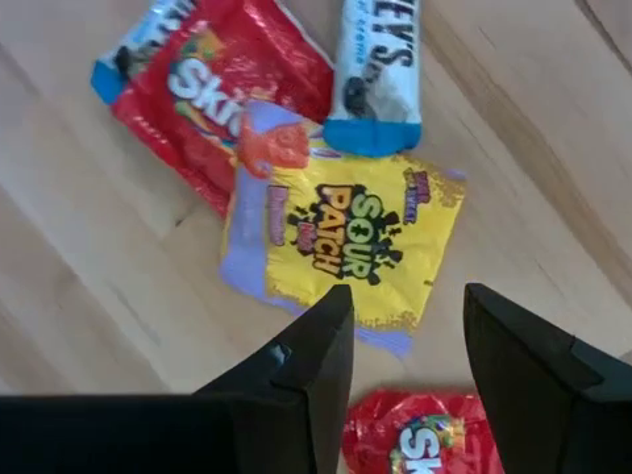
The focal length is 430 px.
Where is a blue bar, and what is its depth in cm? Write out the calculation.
Location: (379, 66)
Edge pixels: (335, 79), (419, 79)
Apparent size = 419 − 335 = 84 px
True size ≈ 2.7 cm
Depth = focal length × true size / apparent size = 430 × 2.7 / 84 = 13.8 cm
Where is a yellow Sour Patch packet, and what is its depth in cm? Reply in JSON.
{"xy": [341, 237], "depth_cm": 15.3}
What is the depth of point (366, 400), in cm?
17.1
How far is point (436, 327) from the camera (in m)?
0.163
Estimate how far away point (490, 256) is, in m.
0.154
